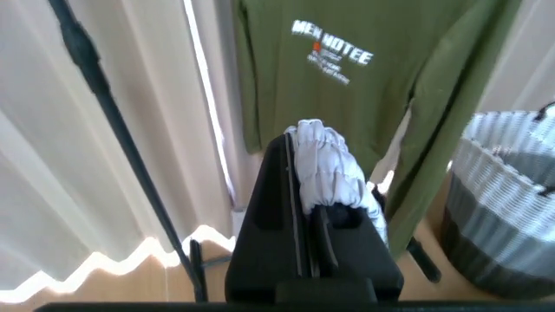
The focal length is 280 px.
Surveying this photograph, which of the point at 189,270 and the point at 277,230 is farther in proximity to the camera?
the point at 189,270

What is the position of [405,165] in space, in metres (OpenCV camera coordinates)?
(0.204, 0.015, 0.438)

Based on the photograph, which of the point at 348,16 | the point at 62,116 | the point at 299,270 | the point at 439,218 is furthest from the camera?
the point at 439,218

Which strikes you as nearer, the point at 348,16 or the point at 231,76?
the point at 348,16

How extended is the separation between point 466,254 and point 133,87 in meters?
1.010

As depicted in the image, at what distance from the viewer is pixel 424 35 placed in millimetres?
331

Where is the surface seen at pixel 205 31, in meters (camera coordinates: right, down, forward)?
(-0.129, -0.236, 0.539)

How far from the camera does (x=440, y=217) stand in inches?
40.53

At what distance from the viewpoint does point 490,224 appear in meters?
0.726

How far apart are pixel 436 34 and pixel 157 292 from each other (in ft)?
3.361

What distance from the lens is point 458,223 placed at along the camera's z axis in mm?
840

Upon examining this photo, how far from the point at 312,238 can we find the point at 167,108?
0.668m

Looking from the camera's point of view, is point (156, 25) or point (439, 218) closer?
point (156, 25)

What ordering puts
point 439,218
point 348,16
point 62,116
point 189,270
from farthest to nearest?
point 439,218
point 189,270
point 62,116
point 348,16

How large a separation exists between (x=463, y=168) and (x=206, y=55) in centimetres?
72.8

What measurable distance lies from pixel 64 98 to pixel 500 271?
1.173 metres

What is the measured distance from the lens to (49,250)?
2.815 feet

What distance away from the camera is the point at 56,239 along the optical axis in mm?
854

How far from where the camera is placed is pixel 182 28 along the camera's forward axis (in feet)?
1.755

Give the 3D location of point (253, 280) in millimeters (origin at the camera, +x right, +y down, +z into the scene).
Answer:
(-5, 31, 70)

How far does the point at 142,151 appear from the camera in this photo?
27.94 inches

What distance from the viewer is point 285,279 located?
70 millimetres

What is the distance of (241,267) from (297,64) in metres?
0.486
